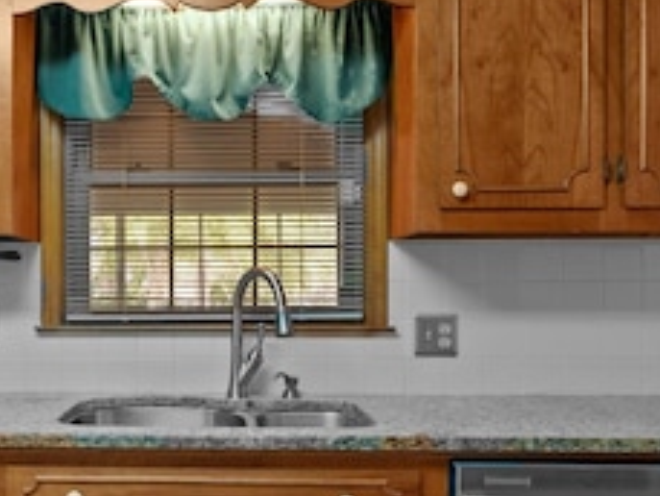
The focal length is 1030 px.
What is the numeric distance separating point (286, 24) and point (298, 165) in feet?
1.30

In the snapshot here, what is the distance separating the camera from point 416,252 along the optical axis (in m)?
2.97

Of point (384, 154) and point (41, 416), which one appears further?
point (384, 154)

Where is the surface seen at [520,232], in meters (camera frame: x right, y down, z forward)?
(0.46, -0.04, 2.63)

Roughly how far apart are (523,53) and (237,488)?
1.27 meters

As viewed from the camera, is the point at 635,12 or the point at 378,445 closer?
the point at 378,445

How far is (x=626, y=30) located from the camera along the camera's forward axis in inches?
104

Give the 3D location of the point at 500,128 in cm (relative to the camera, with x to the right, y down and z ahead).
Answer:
(40, -29, 262)

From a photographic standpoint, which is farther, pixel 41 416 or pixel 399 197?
pixel 399 197

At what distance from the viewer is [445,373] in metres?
2.95

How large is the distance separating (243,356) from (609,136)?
1099 millimetres

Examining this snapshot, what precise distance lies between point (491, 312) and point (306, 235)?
1.83ft

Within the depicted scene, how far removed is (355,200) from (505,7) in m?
0.68

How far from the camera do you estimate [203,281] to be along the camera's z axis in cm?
295

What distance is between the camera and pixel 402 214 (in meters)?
2.78

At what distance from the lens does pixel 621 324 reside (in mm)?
2995

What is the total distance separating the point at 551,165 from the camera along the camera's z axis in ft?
8.61

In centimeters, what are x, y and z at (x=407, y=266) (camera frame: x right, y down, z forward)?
(21, 6, 296)

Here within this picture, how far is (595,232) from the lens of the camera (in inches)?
104

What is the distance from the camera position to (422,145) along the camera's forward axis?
2.60m

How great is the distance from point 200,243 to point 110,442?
0.91 meters
